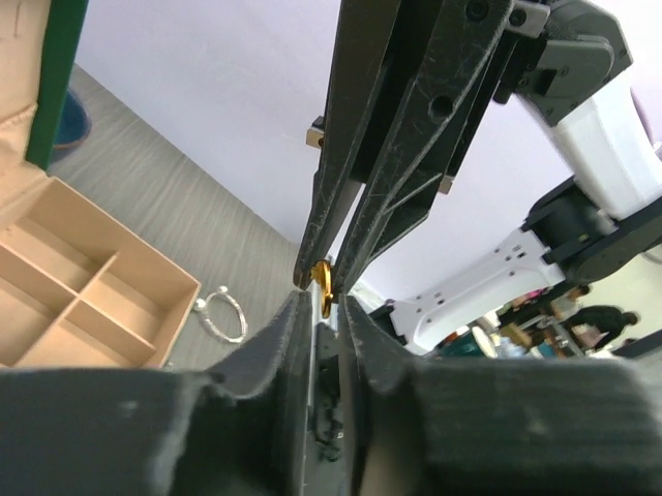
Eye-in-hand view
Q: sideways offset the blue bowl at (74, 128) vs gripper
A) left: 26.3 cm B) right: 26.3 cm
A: A
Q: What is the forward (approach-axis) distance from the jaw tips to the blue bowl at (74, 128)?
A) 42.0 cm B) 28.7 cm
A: B
